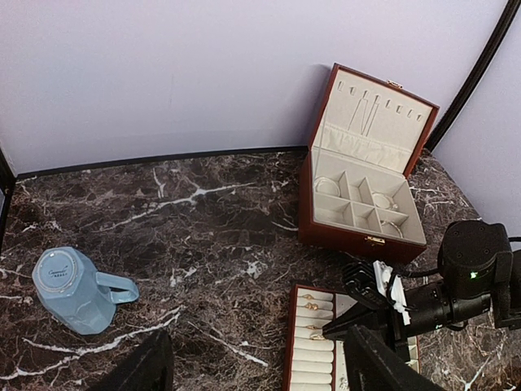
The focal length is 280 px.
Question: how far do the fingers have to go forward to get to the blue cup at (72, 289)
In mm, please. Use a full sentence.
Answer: Along where the gripper points, the separation between its tips and the blue cup at (72, 289) is 102 millimeters.

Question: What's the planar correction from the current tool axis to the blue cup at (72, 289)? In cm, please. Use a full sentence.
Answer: The sideways and vertical offset from the gripper's axis to the blue cup at (72, 289) is 17.9 centimeters to the left and 8.5 centimeters down.

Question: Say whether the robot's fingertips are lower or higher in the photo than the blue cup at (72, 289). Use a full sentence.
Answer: The robot's fingertips are lower in the photo.

